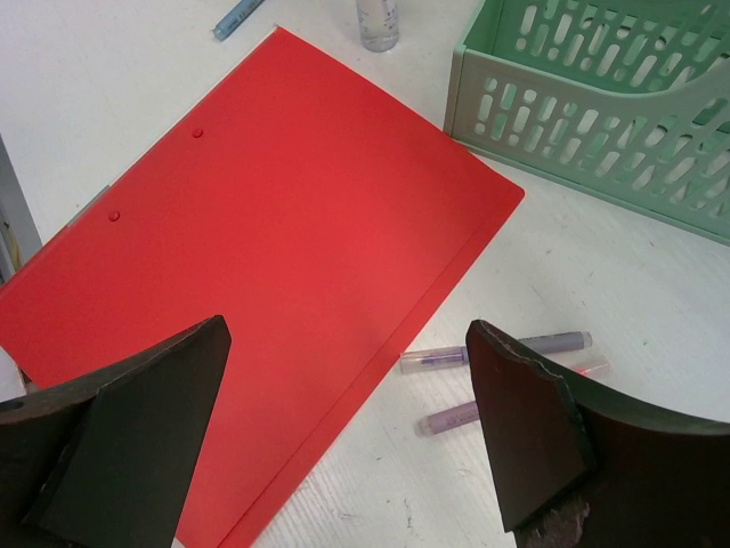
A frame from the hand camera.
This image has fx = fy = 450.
**Question:** right or left: which way should the red folder be moved, in this photo, to come into line with the gripper?
**Answer:** right

**Question:** is the claw on the left of the bottle? Answer yes or no.
**Answer:** yes

**Question:** As seen in the frame, should the bottle be carried up or down to reach the red folder?
**Answer:** down

